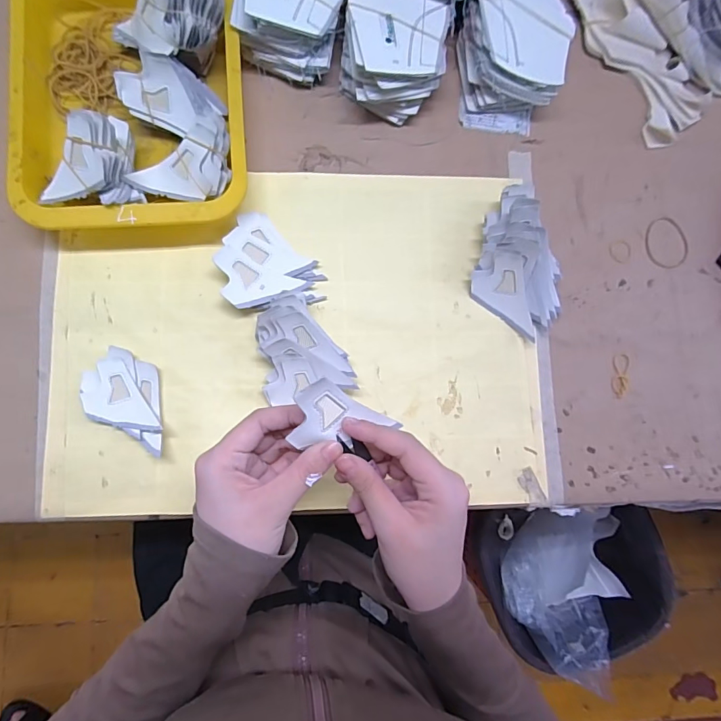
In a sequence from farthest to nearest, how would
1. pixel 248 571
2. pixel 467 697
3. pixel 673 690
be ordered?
pixel 673 690, pixel 467 697, pixel 248 571

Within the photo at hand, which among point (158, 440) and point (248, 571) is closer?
point (248, 571)

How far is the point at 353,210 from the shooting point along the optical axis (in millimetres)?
422

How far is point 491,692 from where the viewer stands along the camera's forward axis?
306mm

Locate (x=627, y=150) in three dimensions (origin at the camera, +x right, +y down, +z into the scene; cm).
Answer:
(26.8, -21.3, 47.4)

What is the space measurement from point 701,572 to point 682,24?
131.6cm

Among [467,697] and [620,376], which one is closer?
[467,697]

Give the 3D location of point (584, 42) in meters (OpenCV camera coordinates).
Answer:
(0.230, -0.332, 0.484)

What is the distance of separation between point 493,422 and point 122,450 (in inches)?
13.19

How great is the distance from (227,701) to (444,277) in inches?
14.47

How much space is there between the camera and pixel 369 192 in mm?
427

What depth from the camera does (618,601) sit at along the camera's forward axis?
2.778ft

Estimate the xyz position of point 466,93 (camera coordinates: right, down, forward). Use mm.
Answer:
(103, -267, 453)

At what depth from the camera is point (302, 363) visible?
14.68 inches

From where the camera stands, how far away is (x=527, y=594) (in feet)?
2.50

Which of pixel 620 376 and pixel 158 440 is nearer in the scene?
pixel 158 440

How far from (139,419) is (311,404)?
0.19 meters

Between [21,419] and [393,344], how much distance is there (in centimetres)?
33.3

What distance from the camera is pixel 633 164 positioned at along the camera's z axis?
18.67 inches

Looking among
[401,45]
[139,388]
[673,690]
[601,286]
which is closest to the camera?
[139,388]

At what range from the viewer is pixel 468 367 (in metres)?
0.41

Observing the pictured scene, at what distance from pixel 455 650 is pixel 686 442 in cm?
30.5

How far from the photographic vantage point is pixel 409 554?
267 mm
